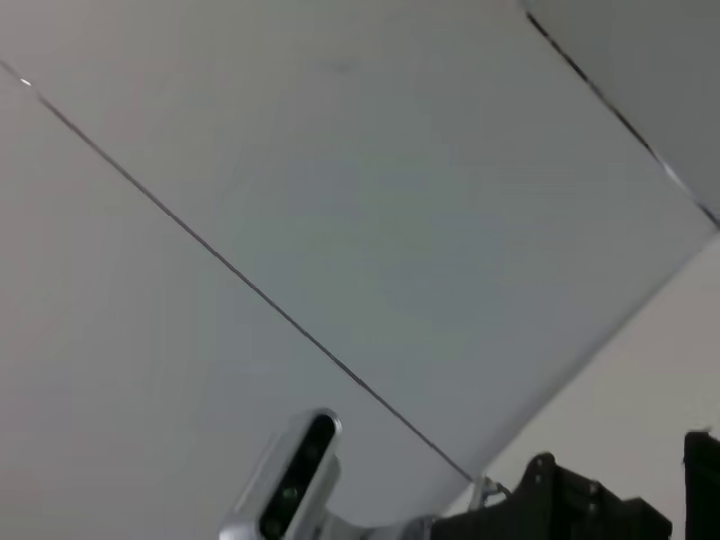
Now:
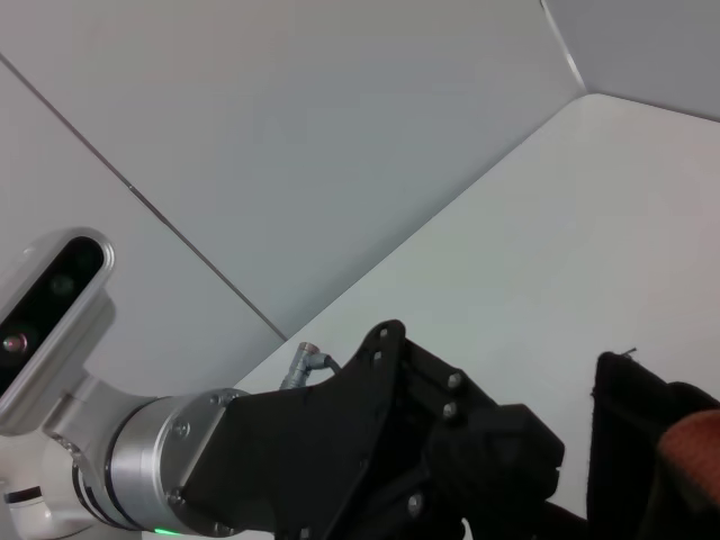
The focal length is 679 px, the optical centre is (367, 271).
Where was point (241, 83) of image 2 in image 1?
[417, 277]
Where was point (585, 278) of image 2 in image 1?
out of view
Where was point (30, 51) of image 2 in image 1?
[264, 276]
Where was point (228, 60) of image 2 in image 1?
[406, 261]
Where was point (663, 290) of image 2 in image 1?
out of view
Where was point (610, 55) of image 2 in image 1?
out of view
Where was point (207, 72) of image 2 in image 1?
[391, 272]
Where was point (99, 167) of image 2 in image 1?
[314, 356]
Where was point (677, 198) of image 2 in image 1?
out of view
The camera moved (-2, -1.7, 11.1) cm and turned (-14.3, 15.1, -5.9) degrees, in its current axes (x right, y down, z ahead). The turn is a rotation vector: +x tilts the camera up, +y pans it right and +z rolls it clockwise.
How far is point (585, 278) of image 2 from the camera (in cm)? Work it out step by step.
Same point in image 1: out of view, so can't triangulate
Depth: about 53.2 cm
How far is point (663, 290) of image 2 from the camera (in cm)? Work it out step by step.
Same point in image 1: out of view, so can't triangulate
Depth: about 48.3 cm
